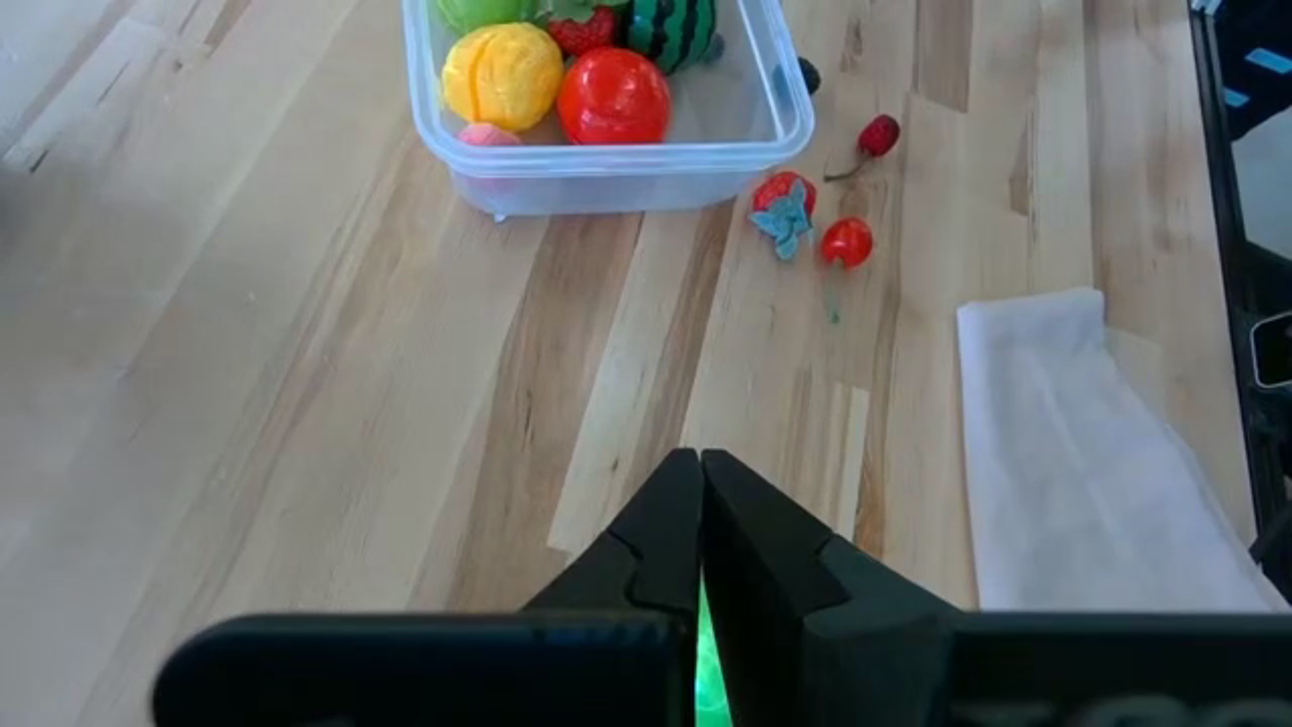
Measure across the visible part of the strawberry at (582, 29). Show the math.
True span ≈ 3.4 cm
Opposite edges: (548, 29), (614, 29)
Apparent span = 614 - 548 = 66 px
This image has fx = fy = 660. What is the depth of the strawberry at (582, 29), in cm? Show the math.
Distance = focal length * true span / apparent span = 660 * 3.4 / 66 = 34.0 cm
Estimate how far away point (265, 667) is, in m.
0.034
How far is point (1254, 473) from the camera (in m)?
0.357
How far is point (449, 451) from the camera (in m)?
0.266
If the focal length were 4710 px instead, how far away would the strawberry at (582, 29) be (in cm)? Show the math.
Distance = focal length * true span / apparent span = 4710 * 3.4 / 66 = 242.6 cm
